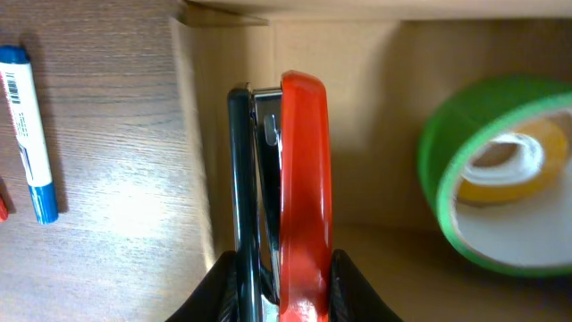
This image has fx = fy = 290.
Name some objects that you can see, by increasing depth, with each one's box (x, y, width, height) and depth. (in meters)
- green tape roll: [417, 76, 155, 200]; 0.131 m
- yellow tape roll: [458, 119, 110, 84]; 0.148 m
- cardboard box: [172, 0, 400, 321]; 0.158 m
- blue and white marker: [0, 46, 58, 179]; 0.180 m

